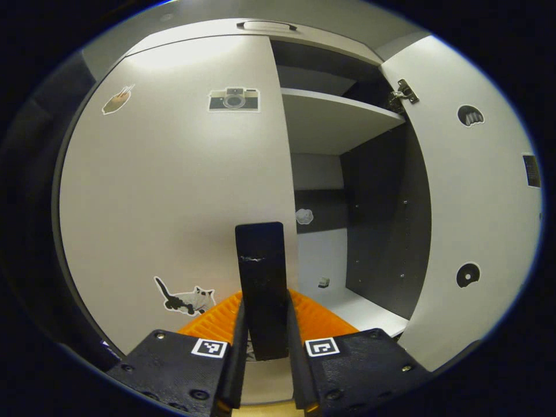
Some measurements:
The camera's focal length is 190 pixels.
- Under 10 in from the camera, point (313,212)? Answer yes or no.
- No
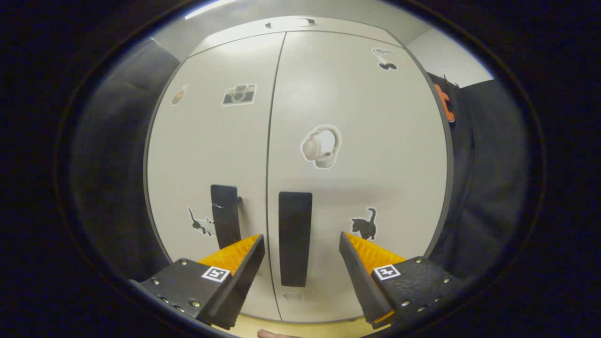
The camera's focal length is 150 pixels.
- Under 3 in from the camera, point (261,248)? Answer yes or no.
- No
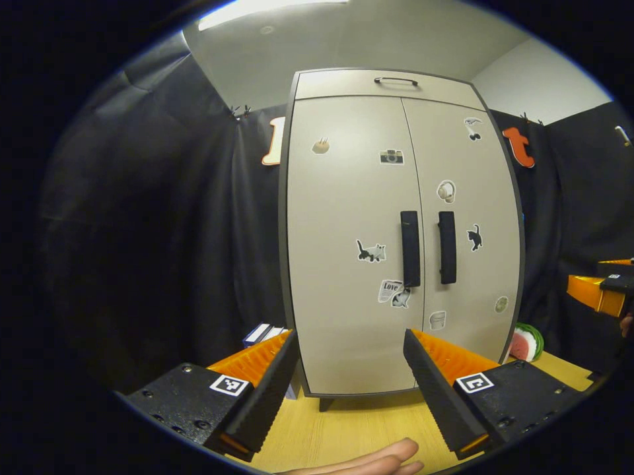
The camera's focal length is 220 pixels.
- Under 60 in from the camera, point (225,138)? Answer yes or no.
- Yes
